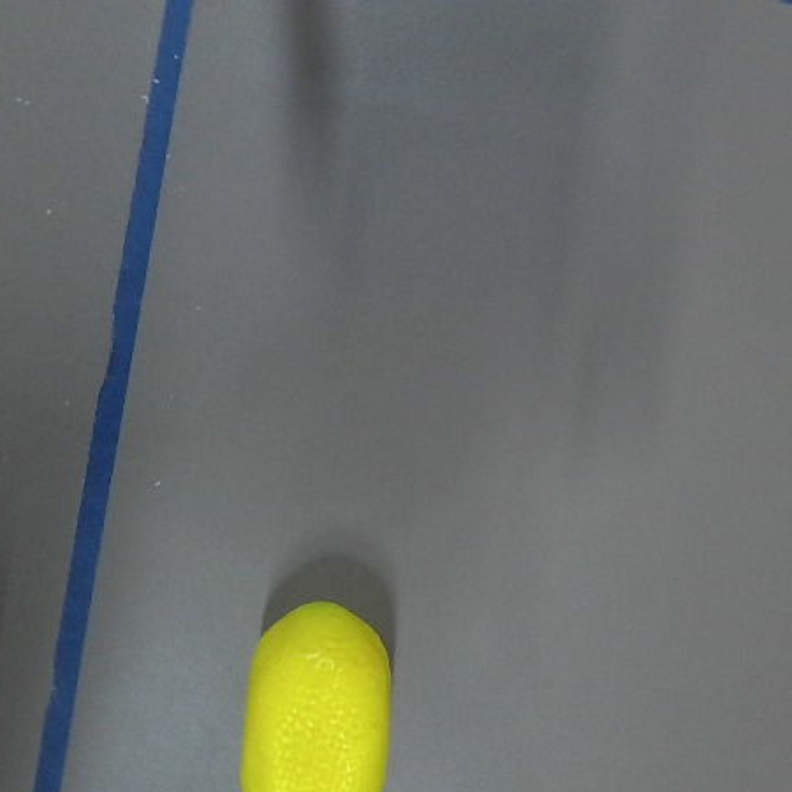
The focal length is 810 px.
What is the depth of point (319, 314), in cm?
31.1
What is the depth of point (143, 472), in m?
0.31
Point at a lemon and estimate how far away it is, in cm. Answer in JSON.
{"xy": [315, 726], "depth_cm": 27.3}
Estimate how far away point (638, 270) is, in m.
0.32
